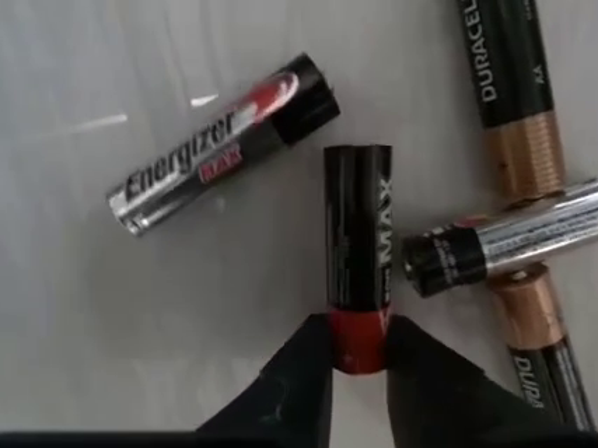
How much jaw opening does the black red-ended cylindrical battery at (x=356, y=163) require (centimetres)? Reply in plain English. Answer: The real width of the black red-ended cylindrical battery at (x=356, y=163) is roughly 1.3 cm.
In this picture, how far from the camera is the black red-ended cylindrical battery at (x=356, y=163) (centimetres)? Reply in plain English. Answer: The black red-ended cylindrical battery at (x=356, y=163) appears at a camera distance of 8.6 cm.
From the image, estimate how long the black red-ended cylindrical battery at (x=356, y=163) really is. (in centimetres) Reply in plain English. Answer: Measured along its longest side, the black red-ended cylindrical battery at (x=356, y=163) is about 4.7 cm.
